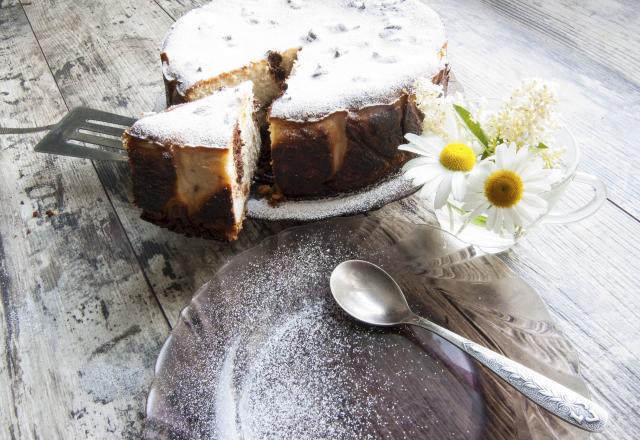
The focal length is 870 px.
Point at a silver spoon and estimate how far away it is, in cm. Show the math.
Position in the image: (394, 310)
Opposite edges: (332, 274), (604, 424)
Size in pixels = sqrt((604 - 332)^2 + (424 - 274)^2) = 311 px
Real size ≈ 15.0 cm
Depth = focal length * real size / size in pixels = 870 * 15.0 / 311 = 42.0 cm
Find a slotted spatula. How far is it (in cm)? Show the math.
Position in the image: (87, 135)
Opposite edges: (38, 142), (132, 124)
Size in pixels = sqrt((132 - 38)^2 + (142 - 124)^2) = 96 px
Real size ≈ 5.7 cm
Depth = focal length * real size / size in pixels = 870 * 5.7 / 96 = 51.7 cm
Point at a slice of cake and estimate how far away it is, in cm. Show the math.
Position in the image: (197, 164)
Opposite edges: (167, 226), (245, 82)
Size in pixels = sqrt((245 - 167)^2 + (226 - 82)^2) = 164 px
Real size ≈ 8.8 cm
Depth = focal length * real size / size in pixels = 870 * 8.8 / 164 = 46.7 cm
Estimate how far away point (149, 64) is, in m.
0.623
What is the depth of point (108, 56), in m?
0.635
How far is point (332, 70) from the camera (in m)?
0.495
